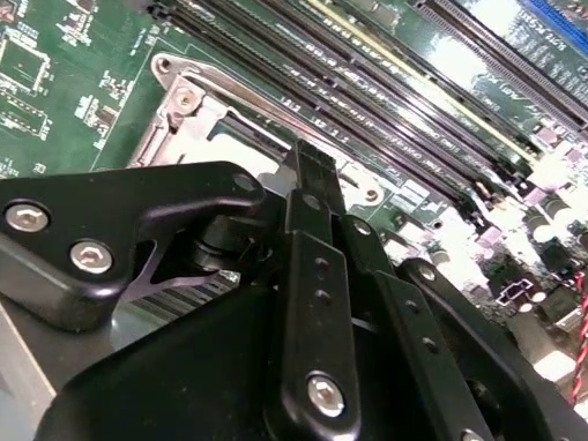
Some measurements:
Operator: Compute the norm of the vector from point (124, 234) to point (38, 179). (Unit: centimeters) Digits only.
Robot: 1.9
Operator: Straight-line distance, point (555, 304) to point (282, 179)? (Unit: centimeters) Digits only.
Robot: 14.2
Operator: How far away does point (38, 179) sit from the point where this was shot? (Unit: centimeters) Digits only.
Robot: 7.9
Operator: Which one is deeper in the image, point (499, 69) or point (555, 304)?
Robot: point (555, 304)
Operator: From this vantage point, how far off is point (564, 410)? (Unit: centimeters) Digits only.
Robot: 9.4
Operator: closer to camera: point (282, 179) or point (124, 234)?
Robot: point (124, 234)
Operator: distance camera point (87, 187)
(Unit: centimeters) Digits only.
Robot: 8.4
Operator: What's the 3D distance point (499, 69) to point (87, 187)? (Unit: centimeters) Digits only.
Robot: 13.1
